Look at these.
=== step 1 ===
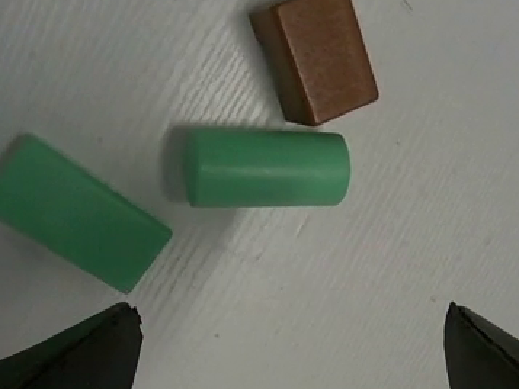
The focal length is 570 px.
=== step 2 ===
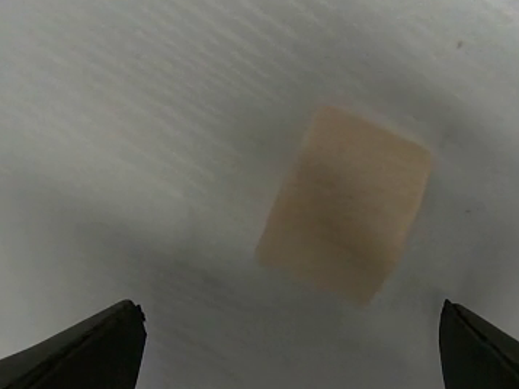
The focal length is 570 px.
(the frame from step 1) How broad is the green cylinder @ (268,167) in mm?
Something like 29 millimeters.
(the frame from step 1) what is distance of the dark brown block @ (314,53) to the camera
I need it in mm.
About 201 millimeters from the camera.
